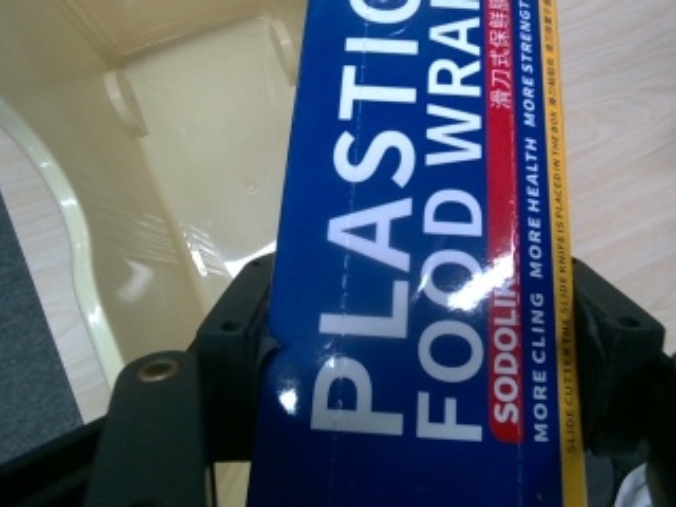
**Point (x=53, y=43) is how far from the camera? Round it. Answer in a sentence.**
The estimated depth of point (x=53, y=43) from the camera is 28 cm.

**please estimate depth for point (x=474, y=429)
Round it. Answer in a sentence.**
The range from the camera to point (x=474, y=429) is 8 cm.

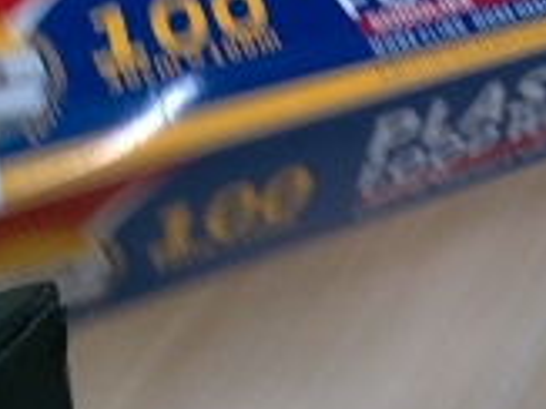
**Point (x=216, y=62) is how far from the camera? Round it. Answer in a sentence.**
The estimated depth of point (x=216, y=62) from the camera is 15 cm.

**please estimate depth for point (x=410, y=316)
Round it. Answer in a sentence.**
The range from the camera to point (x=410, y=316) is 21 cm.

